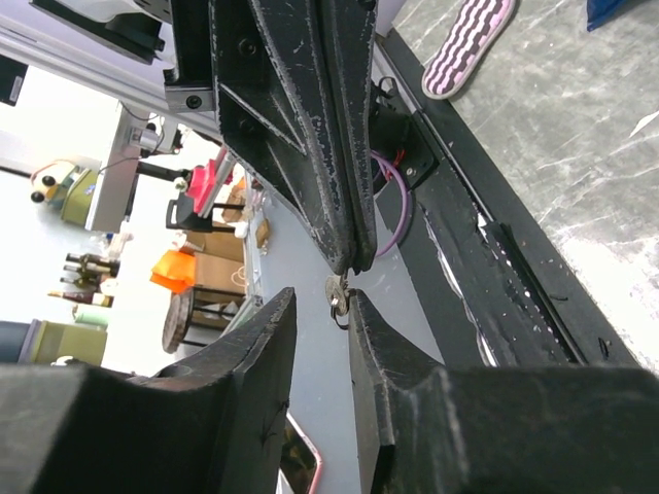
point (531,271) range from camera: 0.383 metres.
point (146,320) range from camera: 2.353 metres.
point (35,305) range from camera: 2.273 metres.
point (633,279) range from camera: 0.306 metres.
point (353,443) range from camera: 0.518 metres.
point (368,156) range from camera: 0.120 metres.
